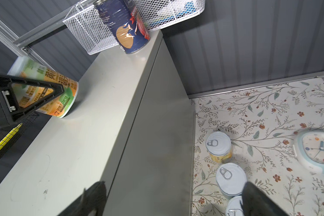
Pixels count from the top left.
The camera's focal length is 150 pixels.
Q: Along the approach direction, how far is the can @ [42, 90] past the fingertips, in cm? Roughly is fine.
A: ~17 cm
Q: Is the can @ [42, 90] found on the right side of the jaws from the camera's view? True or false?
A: false
